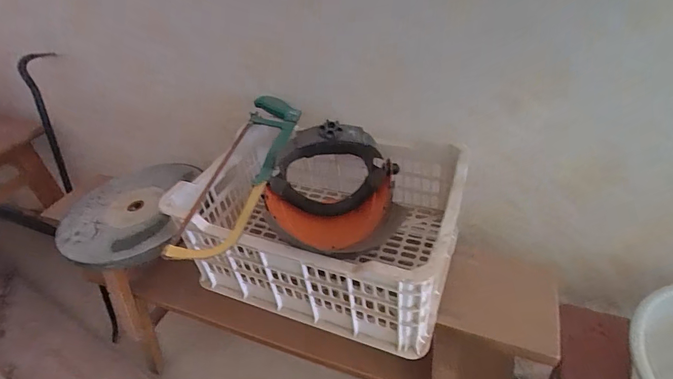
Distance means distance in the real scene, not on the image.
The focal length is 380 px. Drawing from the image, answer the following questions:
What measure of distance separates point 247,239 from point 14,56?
1.265 metres

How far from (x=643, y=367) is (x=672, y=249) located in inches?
9.95

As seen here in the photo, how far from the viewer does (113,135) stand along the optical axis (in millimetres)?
1360

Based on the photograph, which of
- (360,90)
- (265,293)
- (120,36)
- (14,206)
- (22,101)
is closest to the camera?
(265,293)

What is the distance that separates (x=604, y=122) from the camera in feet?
2.351

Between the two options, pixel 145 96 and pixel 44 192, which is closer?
pixel 145 96

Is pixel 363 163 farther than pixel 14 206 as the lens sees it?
No

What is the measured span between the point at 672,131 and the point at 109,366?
168.9 cm

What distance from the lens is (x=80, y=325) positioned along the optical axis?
4.983ft

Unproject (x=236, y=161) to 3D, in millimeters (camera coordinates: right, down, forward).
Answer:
(-203, -57, 774)

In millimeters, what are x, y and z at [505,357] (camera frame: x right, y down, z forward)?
(296, 295, 668)

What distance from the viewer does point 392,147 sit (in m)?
0.760

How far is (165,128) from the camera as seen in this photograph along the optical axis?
125.1cm

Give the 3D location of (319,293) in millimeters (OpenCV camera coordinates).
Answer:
(-27, 167, 615)

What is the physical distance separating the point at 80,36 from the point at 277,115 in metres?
0.782

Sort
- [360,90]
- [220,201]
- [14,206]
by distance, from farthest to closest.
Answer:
1. [14,206]
2. [360,90]
3. [220,201]

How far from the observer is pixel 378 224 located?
72.7 cm

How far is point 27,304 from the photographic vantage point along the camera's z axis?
1.570m

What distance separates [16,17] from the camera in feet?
3.884

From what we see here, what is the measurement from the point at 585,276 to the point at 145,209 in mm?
1018

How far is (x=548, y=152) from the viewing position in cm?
77.1

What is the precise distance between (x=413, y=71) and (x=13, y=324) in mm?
1802

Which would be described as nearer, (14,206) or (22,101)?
(22,101)
